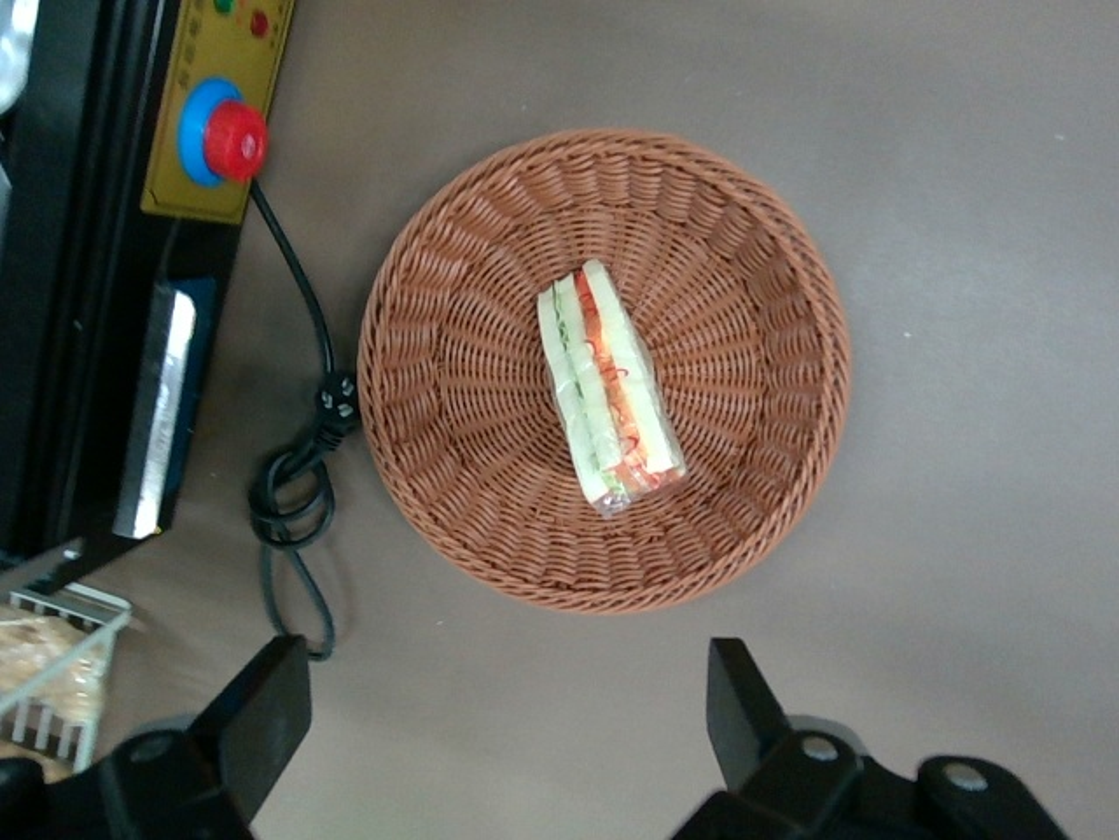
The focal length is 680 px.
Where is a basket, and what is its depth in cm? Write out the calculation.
Pixel: (453, 349)
Opposite edges: (357, 371), (848, 371)
Size in pixels = 848 - 357 = 491 px
Real size: about 29.1 cm
Depth = focal length * real size / size in pixels = 680 * 29.1 / 491 = 40.3 cm
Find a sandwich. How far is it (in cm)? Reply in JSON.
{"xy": [605, 389], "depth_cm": 36.2}
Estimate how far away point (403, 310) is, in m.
0.414
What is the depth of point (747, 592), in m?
0.485
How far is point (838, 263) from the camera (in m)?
0.431
